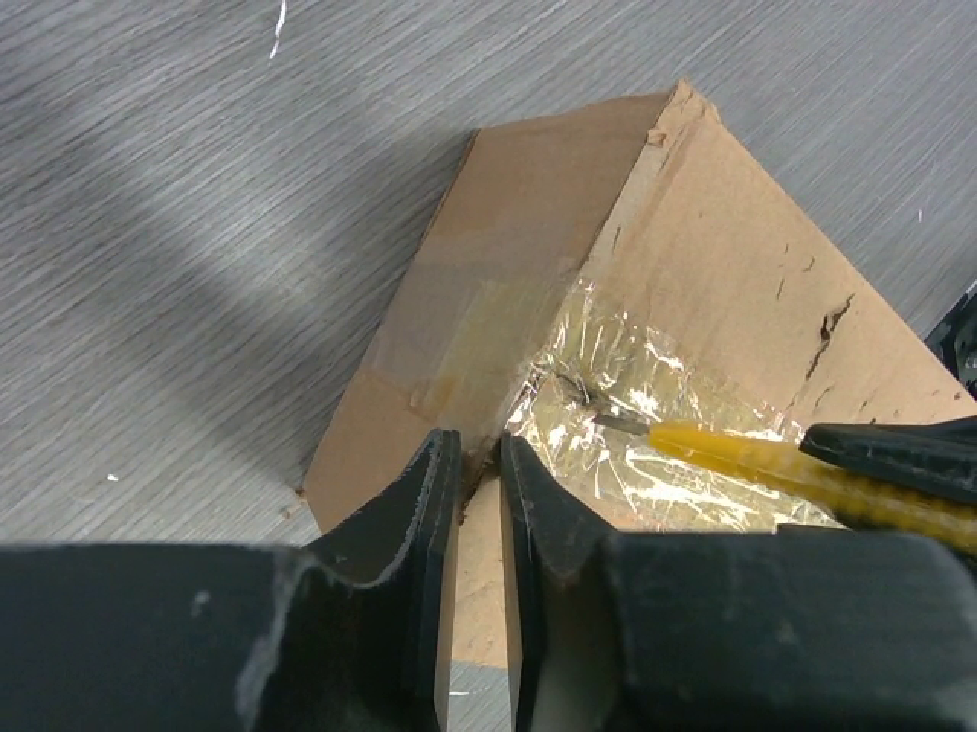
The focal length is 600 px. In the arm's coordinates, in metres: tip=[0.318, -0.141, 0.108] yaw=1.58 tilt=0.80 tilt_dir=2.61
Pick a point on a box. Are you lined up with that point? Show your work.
Box: at (632, 197)
Spot straight below the gripper: (408, 399)
Error right in the image ≈ 0.043 m
Error up in the image ≈ 0.060 m
Image right, in the arm's axes = (cos(yaw), sin(yaw)) = (cos(1.58), sin(1.58)) = (-0.009, 1.000)
Image up, in the arm's axes = (-sin(yaw), cos(yaw)) = (-1.000, -0.009)
Move = error right × image right + error up × image up = 0.043 × (-0.009, 1.000) + 0.060 × (-1.000, -0.009) = (-0.060, 0.042) m
New position = tip + move = (0.318, -0.141) + (-0.060, 0.042) = (0.258, -0.099) m
Distance to move = √((-0.060)² + 0.042²) = 0.073 m
Lined up (within 0.02 m)? 0.073 ≥ 0.02, so no
